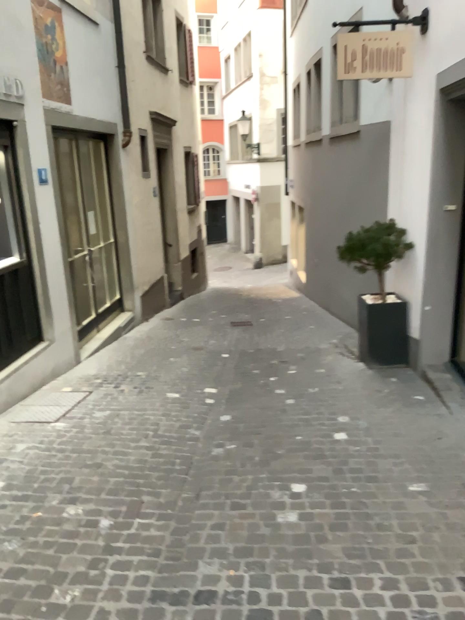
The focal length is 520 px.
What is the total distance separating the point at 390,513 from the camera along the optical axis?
8.73ft

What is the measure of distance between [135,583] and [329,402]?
8.28 feet

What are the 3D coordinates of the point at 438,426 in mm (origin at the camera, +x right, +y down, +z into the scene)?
(1495, 862, 3781)

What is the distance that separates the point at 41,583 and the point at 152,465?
3.78ft

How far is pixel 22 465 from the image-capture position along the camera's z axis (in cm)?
335

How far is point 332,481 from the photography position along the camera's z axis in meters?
3.03

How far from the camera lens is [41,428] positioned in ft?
12.9

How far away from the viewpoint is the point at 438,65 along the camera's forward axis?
423 cm

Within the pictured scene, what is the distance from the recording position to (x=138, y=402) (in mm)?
4516

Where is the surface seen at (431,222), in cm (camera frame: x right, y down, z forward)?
(175, -75, 458)

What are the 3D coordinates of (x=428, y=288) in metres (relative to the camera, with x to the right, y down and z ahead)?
(1.77, -0.18, 4.71)

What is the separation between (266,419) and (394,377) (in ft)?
5.16

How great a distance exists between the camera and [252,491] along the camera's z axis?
297 centimetres

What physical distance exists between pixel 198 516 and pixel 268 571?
587 mm

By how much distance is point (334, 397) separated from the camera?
14.8 ft

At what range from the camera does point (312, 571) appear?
2.26 meters

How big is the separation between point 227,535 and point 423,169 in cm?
361

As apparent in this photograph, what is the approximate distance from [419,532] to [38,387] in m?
3.75
